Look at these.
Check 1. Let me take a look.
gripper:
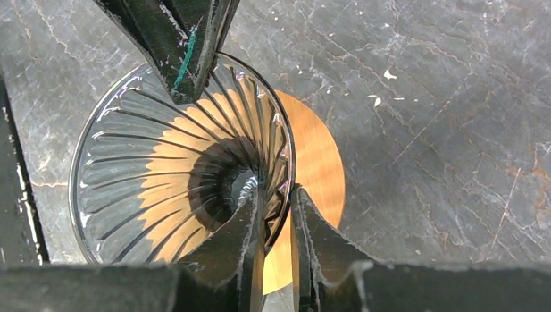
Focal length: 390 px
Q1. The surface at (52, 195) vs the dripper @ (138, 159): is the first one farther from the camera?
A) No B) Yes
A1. B)

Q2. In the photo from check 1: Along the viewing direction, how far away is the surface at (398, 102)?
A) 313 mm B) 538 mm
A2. A)

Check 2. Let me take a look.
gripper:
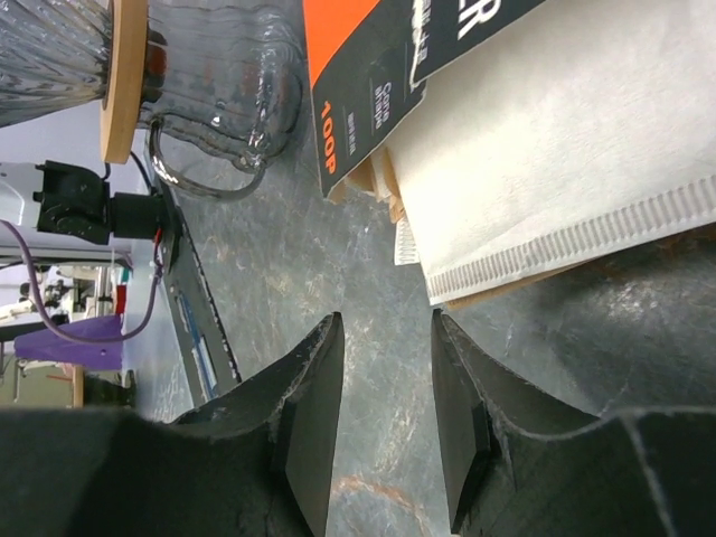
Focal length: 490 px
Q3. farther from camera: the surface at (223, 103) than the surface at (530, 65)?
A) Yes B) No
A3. A)

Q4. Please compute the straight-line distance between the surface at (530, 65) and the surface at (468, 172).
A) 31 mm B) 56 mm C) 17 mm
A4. A)

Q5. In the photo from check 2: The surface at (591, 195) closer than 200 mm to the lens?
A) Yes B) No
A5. A)

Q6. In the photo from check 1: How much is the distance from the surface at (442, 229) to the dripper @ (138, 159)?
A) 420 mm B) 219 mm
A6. B)

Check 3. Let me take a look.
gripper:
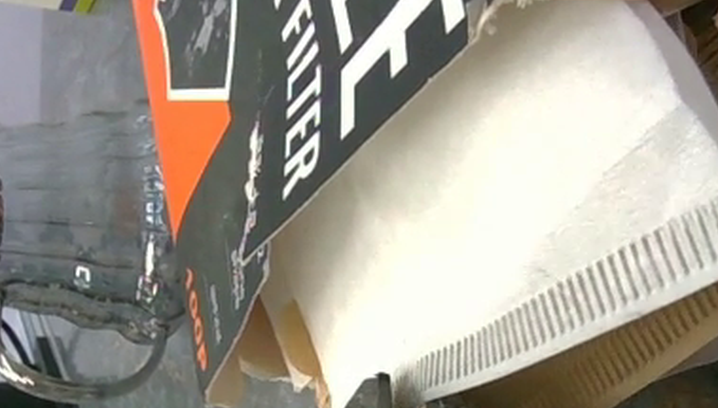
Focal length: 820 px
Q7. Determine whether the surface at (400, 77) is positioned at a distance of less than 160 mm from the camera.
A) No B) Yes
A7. B)

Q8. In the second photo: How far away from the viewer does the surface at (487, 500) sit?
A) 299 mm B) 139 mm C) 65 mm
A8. C)

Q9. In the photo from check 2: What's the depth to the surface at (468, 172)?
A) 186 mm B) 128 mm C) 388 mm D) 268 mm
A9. B)

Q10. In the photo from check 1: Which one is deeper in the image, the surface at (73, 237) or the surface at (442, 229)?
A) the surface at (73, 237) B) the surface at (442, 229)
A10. A)

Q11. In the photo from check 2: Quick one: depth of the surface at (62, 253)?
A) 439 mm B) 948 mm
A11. B)

